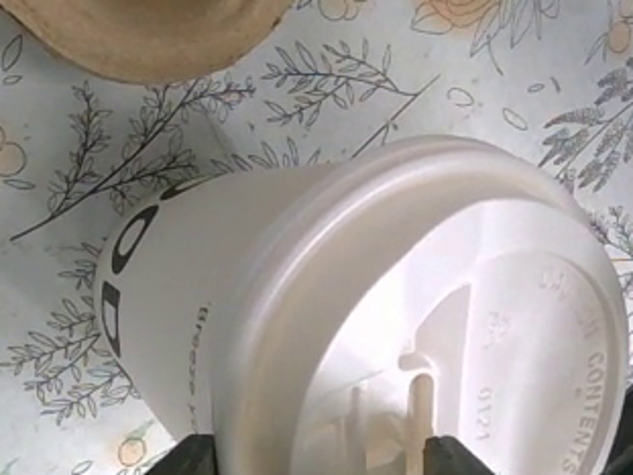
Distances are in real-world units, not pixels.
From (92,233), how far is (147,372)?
0.06m

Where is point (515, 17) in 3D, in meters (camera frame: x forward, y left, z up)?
(0.296, -0.066, 0.072)

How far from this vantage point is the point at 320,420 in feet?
0.42

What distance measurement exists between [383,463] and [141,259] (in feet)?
0.29

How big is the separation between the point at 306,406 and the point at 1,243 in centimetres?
12.6

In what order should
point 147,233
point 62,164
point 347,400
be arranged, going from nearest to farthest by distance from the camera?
point 347,400, point 147,233, point 62,164

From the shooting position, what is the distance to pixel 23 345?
229 millimetres

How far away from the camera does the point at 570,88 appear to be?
31.2 cm

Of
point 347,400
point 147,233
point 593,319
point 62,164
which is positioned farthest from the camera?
point 62,164

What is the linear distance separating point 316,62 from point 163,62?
0.08 meters

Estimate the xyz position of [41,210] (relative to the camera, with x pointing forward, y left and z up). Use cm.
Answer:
(22.7, 7.0, 0.6)

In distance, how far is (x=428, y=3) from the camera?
277mm

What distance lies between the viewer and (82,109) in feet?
0.75

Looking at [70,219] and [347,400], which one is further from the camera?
[70,219]

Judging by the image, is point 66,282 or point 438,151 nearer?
point 438,151

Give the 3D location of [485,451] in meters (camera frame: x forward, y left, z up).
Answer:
(0.151, -0.030, -0.038)

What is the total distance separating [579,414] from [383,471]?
0.05 meters

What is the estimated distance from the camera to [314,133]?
26.4cm

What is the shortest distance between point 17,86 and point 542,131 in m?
0.18

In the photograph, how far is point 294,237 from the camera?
0.432 feet

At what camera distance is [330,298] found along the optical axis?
0.422 ft

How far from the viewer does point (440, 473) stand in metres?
0.12

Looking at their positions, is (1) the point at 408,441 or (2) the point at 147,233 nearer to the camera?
(1) the point at 408,441
